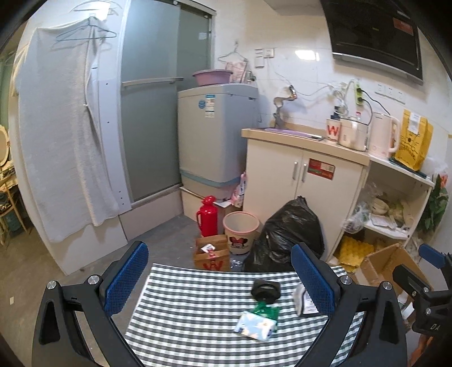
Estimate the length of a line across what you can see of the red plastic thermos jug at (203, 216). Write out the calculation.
Real span ≈ 14.0 cm
Edges: (196, 216), (217, 216)
Span in the image = 217 − 196 = 21 px
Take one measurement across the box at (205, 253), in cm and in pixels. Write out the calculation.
Real span ≈ 18.6 cm
Edges: (193, 254), (229, 252)
Span in the image = √((229 − 193)² + (254 − 252)²) = 36 px
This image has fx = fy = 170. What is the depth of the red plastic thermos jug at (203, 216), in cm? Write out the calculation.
Depth = focal length × real span ÷ span in the image = 170 × 14.0 ÷ 21 = 113.3 cm
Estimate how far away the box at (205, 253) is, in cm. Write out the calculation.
Depth = focal length × real span ÷ span in the image = 170 × 18.6 ÷ 36 = 87.8 cm
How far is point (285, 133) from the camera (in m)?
0.92
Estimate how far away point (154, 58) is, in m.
0.92
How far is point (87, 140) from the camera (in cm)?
73.2
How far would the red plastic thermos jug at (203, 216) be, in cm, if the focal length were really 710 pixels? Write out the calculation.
Depth = focal length × real span ÷ span in the image = 710 × 14.0 ÷ 21 = 473.3 cm
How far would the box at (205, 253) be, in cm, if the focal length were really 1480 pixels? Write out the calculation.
Depth = focal length × real span ÷ span in the image = 1480 × 18.6 ÷ 36 = 764.7 cm
